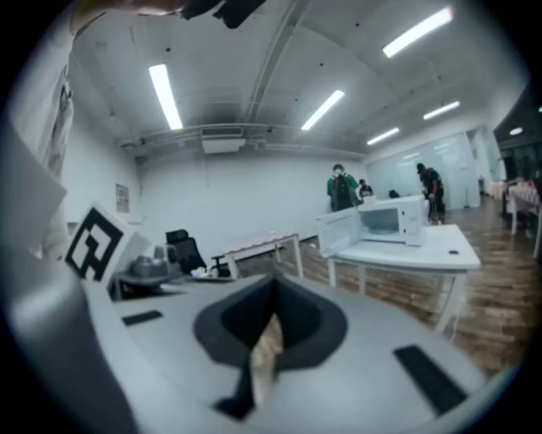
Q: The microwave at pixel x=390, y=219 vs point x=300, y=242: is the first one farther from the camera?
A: no
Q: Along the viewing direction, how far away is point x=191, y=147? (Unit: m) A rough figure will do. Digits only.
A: 2.8
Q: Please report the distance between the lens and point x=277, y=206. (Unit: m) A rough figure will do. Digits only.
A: 3.5
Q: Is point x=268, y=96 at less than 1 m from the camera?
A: no
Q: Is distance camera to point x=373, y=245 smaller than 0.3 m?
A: no
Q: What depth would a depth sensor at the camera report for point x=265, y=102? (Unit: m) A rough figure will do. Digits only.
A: 2.5
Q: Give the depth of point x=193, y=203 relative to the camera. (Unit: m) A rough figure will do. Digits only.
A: 2.8
